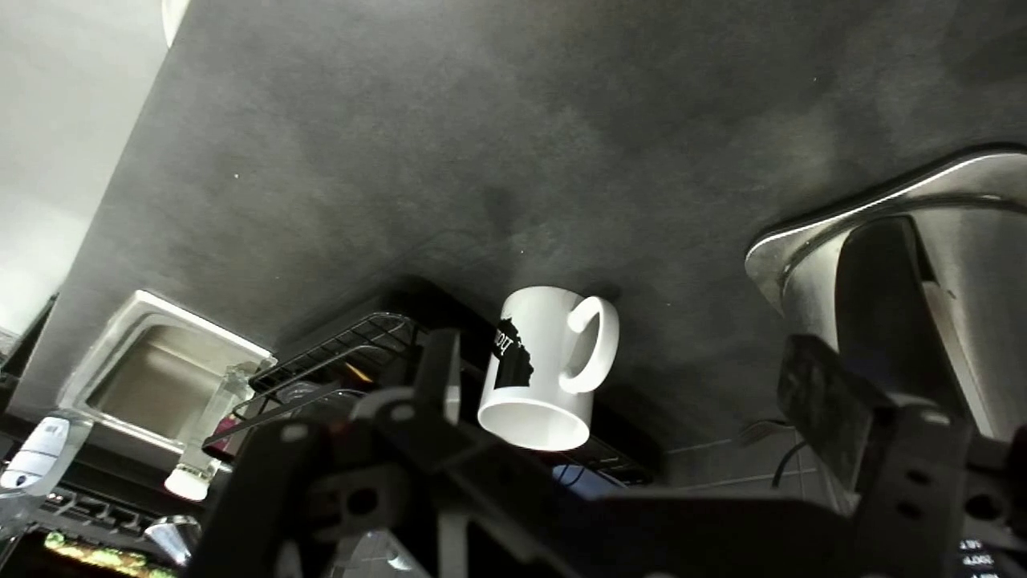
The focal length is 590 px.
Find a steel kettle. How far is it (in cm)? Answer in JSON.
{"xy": [810, 281], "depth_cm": 37.1}
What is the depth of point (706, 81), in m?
0.317
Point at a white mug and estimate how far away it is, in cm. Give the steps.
Position in the image: (545, 344)
Edge pixels: (531, 448), (568, 290)
Size in the image = sqrt((568 - 531)**2 + (448 - 290)**2) = 162 px
Actual size ~ 13.3 cm
Distance from the camera = focal length * actual size / size in the image = 590 * 13.3 / 162 = 48.4 cm
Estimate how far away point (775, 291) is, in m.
0.420
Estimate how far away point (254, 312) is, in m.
0.604
